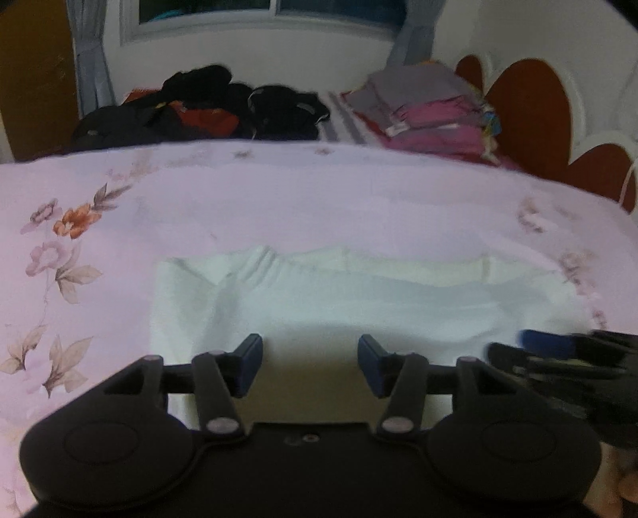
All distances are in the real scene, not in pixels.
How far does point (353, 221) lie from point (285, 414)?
18.6cm

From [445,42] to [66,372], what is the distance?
2.143 metres

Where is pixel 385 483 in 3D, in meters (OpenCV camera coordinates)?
(0.014, 0.039, 0.043)

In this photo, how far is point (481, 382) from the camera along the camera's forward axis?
81 mm

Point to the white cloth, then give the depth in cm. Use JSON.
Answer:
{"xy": [359, 295], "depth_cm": 22.1}

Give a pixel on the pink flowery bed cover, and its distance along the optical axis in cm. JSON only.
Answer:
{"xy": [279, 199], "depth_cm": 28.7}

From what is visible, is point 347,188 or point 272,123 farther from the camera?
point 272,123

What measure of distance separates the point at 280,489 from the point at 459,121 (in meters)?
1.392

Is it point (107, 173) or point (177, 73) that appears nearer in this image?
point (107, 173)

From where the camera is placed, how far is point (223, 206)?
0.271 meters

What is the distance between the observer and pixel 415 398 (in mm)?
73

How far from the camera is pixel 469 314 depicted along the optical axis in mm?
218

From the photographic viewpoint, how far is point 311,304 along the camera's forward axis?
210 mm

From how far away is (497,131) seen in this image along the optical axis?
1108mm

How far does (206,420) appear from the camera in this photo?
0.062 metres

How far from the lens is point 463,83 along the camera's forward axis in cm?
109.5

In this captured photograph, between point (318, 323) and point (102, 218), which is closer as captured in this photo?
point (318, 323)

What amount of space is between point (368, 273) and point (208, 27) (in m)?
1.772

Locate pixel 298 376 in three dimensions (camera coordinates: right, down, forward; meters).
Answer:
(-0.008, 0.065, 0.173)
